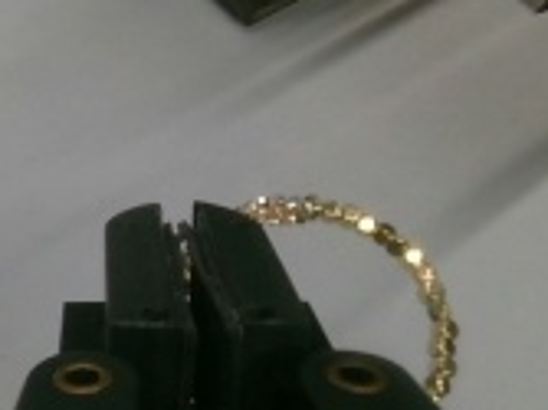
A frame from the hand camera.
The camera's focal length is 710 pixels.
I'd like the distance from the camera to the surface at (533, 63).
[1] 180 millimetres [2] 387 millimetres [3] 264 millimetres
3
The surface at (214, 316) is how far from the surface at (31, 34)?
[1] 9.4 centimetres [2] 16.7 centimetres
2
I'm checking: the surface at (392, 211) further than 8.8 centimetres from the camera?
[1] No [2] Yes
2
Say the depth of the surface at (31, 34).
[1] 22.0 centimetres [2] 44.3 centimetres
1
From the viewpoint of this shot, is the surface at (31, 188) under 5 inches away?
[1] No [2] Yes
1
